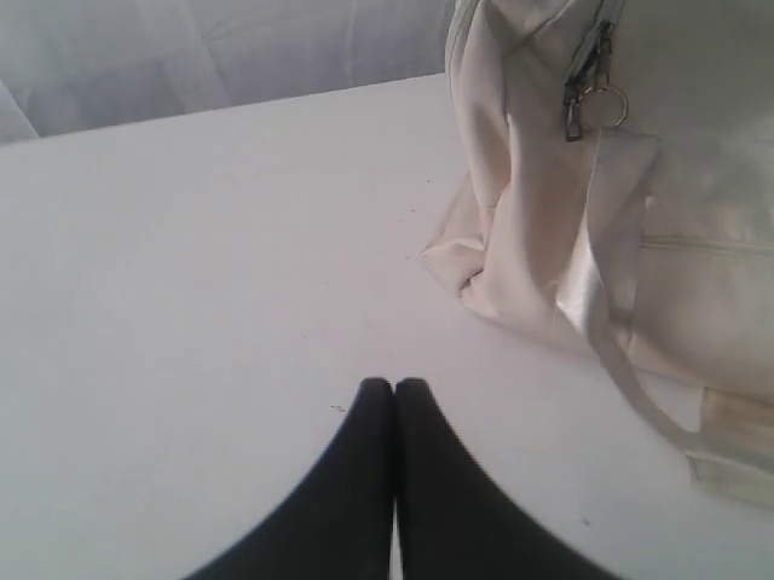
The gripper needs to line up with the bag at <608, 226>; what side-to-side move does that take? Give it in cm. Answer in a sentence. Relative to the jaws, the side-to-side position of the bag at <608, 226> is 10.8 cm to the right.
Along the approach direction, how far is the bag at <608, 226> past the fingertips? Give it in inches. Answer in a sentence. Projected onto the approach axis, the distance from the fingertips to the bag at <608, 226> comes to 7.1 in.
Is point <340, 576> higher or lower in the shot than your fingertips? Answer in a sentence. In the shot, point <340, 576> appears lower than the fingertips.
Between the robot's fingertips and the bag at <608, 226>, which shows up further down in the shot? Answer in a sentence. In the shot, the robot's fingertips appear further down.
